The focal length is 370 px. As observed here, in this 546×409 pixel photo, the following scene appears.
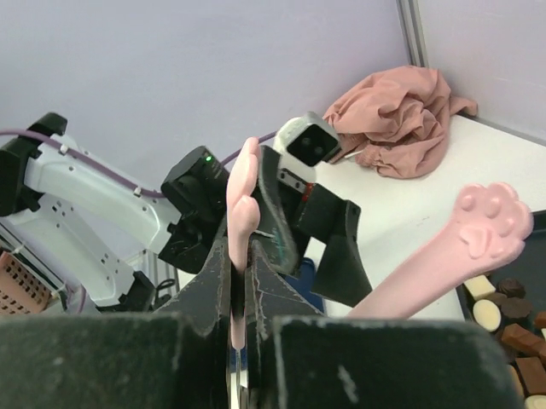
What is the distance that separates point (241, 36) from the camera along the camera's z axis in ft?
2.476

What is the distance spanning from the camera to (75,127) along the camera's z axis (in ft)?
2.414

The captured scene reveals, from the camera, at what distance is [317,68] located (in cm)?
83.6

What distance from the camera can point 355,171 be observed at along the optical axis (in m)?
0.816

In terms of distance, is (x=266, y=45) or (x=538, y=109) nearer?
(x=538, y=109)

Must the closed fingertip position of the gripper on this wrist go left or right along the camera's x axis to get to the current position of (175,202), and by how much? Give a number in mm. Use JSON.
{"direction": "left", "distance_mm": 92}

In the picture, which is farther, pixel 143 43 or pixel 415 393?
pixel 143 43

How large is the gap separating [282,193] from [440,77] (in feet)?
2.032

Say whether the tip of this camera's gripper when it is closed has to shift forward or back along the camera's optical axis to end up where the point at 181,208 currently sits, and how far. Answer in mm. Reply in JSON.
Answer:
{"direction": "forward", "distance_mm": 244}

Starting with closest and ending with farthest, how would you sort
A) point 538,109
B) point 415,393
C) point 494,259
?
point 415,393, point 494,259, point 538,109

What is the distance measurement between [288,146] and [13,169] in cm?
30.0

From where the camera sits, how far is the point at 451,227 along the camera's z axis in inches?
4.88

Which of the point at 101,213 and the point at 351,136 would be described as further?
the point at 351,136

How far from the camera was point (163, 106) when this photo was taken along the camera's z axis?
771mm

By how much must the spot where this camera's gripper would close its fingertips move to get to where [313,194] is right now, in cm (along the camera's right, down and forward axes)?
(5.3, -2.7, 21.9)

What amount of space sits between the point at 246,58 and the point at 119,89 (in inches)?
10.64

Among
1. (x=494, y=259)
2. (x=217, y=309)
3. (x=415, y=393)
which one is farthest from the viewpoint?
(x=494, y=259)

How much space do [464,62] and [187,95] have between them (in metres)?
0.571

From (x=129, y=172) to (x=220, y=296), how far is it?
0.799 m

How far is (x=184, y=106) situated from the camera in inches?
30.89

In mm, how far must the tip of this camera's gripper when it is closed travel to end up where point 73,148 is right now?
351

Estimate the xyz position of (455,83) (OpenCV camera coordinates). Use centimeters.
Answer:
(39.5, -26.2, 83.0)

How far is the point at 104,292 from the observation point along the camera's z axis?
20.72 inches

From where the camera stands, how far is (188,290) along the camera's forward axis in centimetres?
9.1

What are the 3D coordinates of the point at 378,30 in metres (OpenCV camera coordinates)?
(0.232, -0.388, 0.836)

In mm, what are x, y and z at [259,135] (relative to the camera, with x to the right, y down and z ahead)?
(-33, -162, 869)

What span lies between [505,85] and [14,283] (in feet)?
3.684
